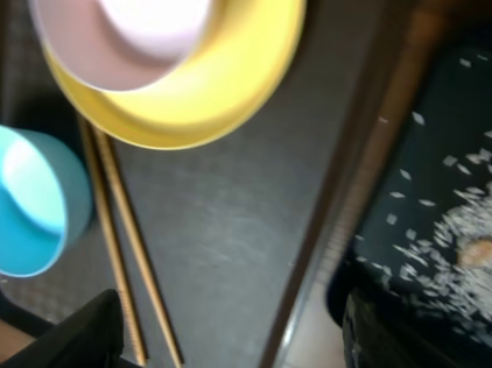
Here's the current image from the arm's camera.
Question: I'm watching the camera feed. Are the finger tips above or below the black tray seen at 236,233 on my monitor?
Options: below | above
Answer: below

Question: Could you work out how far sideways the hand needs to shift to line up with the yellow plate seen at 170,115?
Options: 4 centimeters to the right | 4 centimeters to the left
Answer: 4 centimeters to the left

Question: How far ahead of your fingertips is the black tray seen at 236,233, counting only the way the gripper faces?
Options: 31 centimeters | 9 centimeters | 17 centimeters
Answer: 17 centimeters

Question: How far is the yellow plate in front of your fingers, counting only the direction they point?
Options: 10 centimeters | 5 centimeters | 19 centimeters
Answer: 19 centimeters

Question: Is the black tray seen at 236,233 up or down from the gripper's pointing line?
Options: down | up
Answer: down

